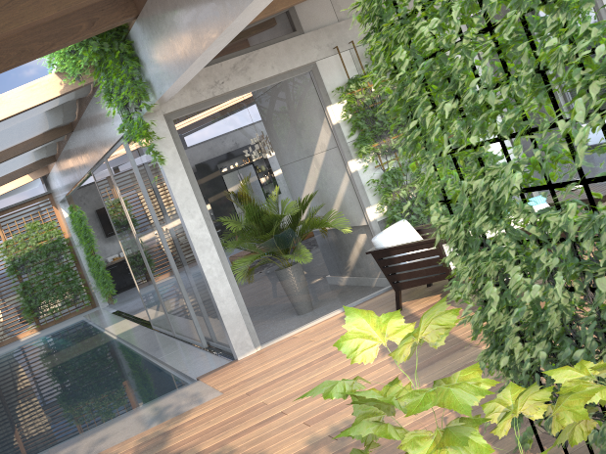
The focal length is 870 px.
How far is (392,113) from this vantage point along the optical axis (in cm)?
411

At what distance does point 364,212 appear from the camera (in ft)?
31.7

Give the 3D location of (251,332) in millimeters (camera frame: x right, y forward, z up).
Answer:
(-543, 9113, -1095)

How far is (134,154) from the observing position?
10453 mm

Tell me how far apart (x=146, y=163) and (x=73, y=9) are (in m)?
3.88

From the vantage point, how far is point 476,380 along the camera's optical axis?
66.5 inches

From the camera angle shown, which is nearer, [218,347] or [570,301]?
[570,301]

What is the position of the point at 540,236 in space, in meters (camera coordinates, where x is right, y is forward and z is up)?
(0.95, 3.50, -0.04)

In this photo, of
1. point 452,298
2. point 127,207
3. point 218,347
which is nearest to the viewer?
point 452,298

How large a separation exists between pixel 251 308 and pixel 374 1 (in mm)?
5699

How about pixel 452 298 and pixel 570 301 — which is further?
pixel 452 298

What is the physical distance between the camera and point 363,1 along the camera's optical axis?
384cm

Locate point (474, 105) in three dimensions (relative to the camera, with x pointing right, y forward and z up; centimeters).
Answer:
(66, 332, 47)

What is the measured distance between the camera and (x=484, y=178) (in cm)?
358

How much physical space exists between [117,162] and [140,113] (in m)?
3.20

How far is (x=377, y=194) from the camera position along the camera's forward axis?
9.69 m

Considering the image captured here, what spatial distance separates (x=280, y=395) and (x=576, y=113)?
186 inches

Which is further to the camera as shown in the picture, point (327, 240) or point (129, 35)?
point (327, 240)

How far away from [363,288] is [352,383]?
8056 millimetres

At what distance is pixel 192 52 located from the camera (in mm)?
6433

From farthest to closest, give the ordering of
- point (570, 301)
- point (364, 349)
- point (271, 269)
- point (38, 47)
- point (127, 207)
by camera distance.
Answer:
point (127, 207)
point (271, 269)
point (38, 47)
point (570, 301)
point (364, 349)

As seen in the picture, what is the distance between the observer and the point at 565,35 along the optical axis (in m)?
2.81

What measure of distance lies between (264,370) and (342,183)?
2.43 m
